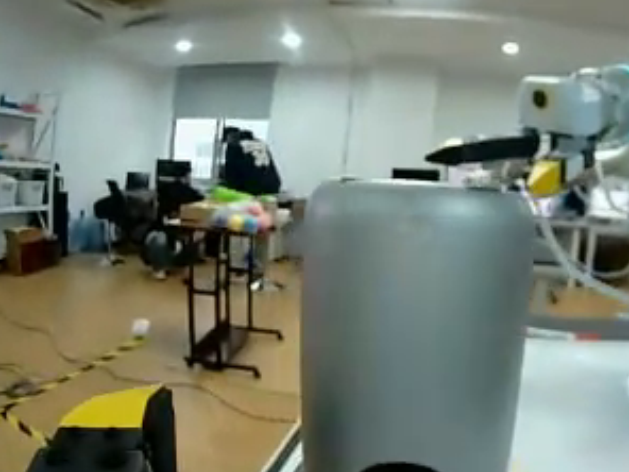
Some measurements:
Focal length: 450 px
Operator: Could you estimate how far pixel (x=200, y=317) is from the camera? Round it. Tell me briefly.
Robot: Along the camera's viewing axis, pixel (x=200, y=317) is 296 centimeters out.
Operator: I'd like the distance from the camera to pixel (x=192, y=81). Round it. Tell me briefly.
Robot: From the lens, pixel (x=192, y=81) is about 539 centimeters away.
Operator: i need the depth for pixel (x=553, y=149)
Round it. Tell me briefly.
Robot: Relative to the camera, pixel (x=553, y=149) sits at a depth of 42 centimeters.
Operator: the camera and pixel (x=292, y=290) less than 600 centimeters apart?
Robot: Yes
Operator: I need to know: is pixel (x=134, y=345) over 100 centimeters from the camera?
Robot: Yes
